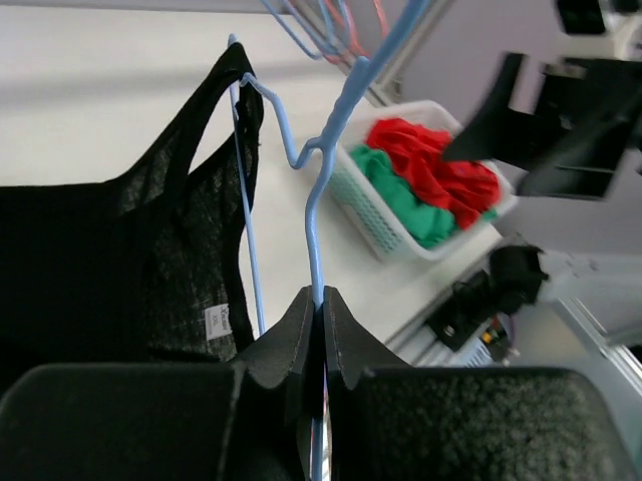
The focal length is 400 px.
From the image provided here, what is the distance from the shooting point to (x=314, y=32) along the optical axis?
2.979 feet

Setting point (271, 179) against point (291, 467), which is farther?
point (271, 179)

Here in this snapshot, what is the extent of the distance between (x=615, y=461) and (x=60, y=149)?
586 mm

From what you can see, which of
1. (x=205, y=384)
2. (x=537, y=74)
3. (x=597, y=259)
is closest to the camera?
(x=205, y=384)

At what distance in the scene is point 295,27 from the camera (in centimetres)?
90.0

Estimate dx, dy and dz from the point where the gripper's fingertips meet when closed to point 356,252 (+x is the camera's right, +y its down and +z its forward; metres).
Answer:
(0.054, -0.009, 0.472)

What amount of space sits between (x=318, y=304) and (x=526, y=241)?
88.0 centimetres

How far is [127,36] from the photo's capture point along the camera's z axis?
0.636m

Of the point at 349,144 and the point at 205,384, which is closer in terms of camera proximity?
the point at 205,384

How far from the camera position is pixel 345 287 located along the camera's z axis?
57.8 cm

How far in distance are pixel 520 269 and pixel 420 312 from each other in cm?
15.8

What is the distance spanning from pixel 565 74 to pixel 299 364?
383 millimetres

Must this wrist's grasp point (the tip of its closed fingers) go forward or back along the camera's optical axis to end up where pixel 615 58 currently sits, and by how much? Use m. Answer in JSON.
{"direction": "forward", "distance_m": 0.156}

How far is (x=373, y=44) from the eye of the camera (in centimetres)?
95.4

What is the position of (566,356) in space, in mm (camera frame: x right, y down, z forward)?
(459, 207, 735)

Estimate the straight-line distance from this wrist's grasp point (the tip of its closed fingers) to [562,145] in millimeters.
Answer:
254

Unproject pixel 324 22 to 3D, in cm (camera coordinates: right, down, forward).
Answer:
(0.3, -52.0, 90.5)

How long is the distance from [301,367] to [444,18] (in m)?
0.910

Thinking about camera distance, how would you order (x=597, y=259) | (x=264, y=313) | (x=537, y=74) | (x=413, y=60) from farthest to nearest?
(x=413, y=60) → (x=537, y=74) → (x=597, y=259) → (x=264, y=313)

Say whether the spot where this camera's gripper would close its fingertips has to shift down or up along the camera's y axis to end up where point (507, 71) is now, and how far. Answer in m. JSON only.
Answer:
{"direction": "up", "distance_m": 0.179}

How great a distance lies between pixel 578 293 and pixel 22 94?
2.619ft

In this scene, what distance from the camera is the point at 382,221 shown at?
1.886 ft

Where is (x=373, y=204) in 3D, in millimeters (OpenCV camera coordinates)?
(71, -59, 557)

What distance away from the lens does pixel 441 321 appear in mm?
619

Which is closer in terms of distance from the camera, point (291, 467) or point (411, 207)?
point (291, 467)

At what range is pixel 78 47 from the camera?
57.7 cm

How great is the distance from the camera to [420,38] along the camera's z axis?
76.5 cm
